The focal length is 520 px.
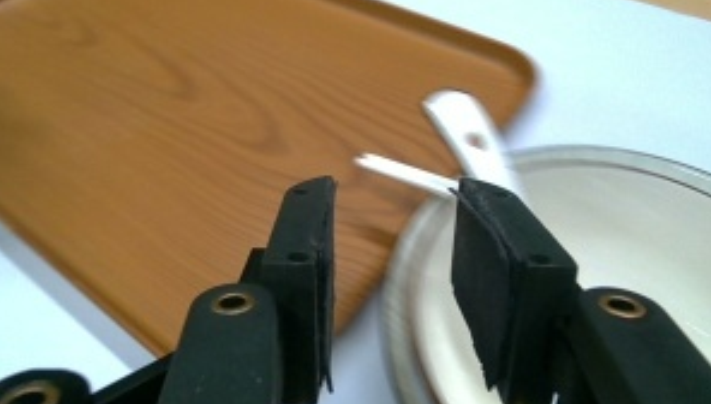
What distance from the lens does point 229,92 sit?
0.31 meters

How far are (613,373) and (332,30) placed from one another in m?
0.33

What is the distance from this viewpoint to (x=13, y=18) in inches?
14.63

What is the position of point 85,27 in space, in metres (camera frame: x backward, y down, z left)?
(-0.361, -0.122, 0.189)

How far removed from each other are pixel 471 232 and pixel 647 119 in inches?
10.20

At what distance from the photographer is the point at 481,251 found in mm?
85

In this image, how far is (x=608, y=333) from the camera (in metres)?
0.06

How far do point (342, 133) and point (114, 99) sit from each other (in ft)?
0.46

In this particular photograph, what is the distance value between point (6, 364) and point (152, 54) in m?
0.21

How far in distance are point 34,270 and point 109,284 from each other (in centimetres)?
3.8

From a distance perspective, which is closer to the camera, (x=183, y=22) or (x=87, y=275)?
(x=87, y=275)

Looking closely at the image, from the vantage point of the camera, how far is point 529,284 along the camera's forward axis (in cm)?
7.2

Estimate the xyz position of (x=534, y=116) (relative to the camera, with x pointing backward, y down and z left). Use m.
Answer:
(-0.300, -0.049, -0.102)

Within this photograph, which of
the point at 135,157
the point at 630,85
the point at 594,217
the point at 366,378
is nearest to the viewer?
the point at 594,217

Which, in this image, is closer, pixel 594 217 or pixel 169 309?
pixel 594 217

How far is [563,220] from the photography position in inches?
6.84

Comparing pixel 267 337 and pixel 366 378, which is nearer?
pixel 267 337

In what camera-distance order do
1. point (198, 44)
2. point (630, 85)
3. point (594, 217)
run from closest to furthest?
point (594, 217) → point (630, 85) → point (198, 44)

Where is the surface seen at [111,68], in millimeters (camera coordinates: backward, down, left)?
(-330, -85, 155)

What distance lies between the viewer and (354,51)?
1.110 feet

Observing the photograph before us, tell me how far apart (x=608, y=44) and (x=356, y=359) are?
10.88 inches

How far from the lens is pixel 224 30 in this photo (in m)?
0.36

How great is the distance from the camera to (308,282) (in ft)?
0.24
